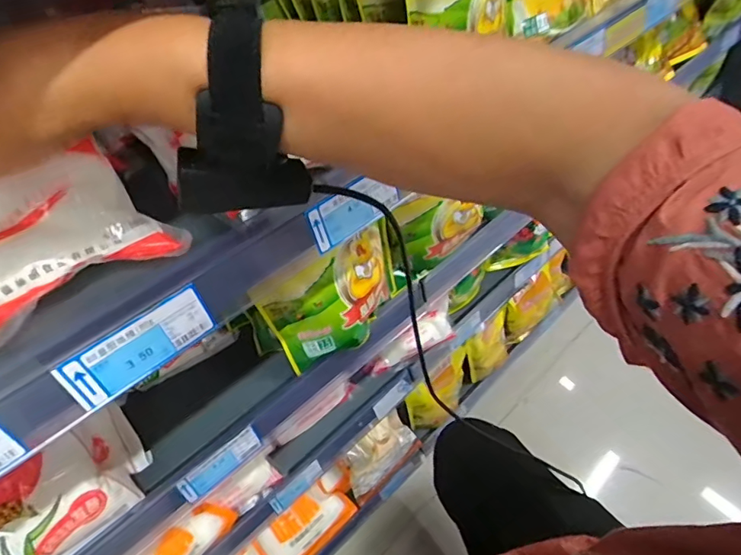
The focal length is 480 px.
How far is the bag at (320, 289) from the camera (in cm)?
46.9
